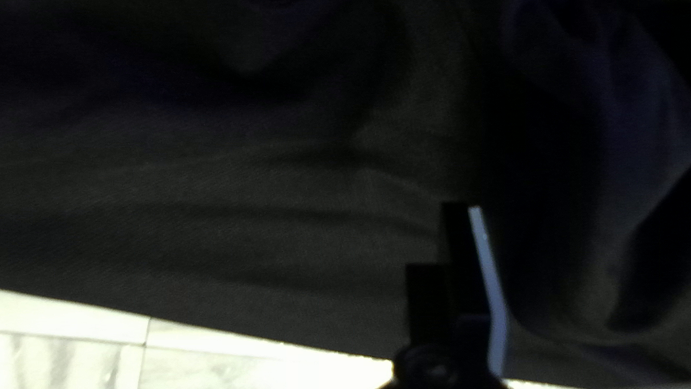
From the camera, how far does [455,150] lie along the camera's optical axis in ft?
0.579

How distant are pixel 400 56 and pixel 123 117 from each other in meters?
0.062

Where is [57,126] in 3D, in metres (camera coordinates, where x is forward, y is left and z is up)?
(0.156, 0.061, 0.014)

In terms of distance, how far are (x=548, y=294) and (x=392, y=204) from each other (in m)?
0.045

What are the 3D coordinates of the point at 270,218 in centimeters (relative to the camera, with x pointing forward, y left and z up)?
(17.6, 1.8, -0.6)

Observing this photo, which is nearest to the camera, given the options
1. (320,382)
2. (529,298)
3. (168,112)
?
(168,112)

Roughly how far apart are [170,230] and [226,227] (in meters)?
0.013

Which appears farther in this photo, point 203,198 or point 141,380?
point 141,380

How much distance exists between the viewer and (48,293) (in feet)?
0.576

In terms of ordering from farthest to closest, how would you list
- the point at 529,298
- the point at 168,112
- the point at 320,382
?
1. the point at 320,382
2. the point at 529,298
3. the point at 168,112

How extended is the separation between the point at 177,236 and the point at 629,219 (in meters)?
0.108

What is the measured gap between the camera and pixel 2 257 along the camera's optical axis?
0.169 m

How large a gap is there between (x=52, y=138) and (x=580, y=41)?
4.68 inches

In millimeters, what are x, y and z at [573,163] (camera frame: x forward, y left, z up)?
(166, -54, 7)

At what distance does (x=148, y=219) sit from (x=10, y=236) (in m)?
0.031

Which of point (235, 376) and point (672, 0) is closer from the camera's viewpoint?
point (672, 0)

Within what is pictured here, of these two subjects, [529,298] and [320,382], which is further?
[320,382]

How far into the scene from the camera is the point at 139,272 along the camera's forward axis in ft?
0.577

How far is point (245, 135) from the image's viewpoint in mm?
162

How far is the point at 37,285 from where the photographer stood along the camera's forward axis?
0.174m

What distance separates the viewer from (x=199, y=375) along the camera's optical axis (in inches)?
7.70

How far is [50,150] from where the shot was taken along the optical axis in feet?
0.518

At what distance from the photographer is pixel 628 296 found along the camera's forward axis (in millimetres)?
177
